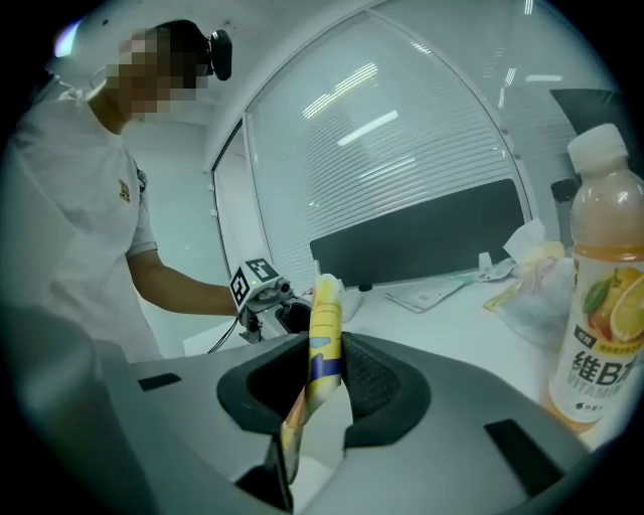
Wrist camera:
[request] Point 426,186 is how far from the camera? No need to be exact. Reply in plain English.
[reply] It's about 43 cm away.
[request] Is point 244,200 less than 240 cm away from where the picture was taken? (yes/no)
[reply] Yes.
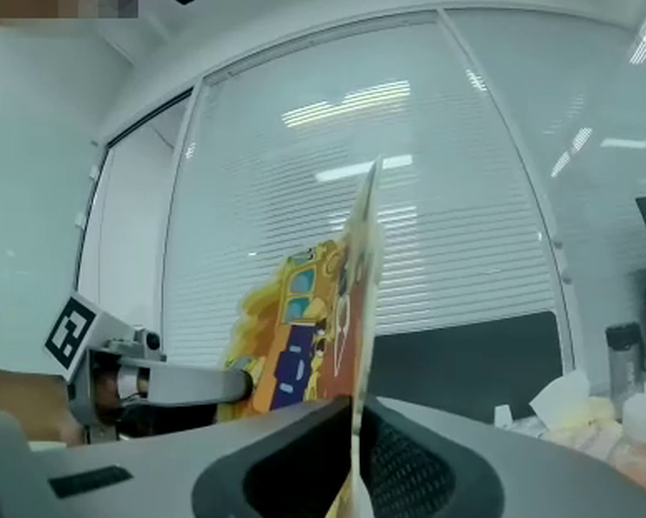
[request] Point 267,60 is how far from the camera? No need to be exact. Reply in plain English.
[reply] It's about 110 cm away.
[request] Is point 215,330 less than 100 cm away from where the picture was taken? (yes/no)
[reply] Yes.
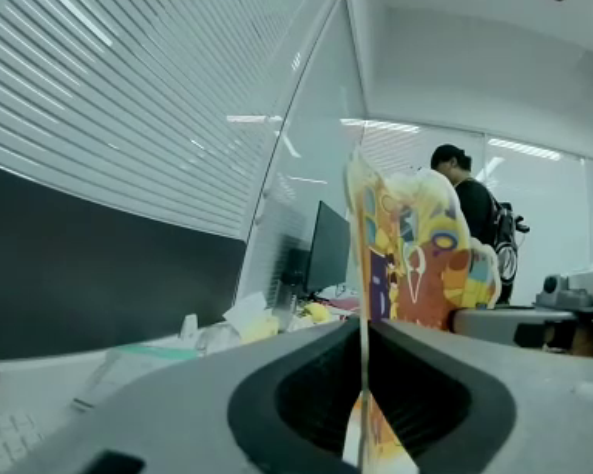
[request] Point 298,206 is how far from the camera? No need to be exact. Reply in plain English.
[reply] It's about 113 cm away.
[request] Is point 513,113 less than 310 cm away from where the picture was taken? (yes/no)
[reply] Yes.
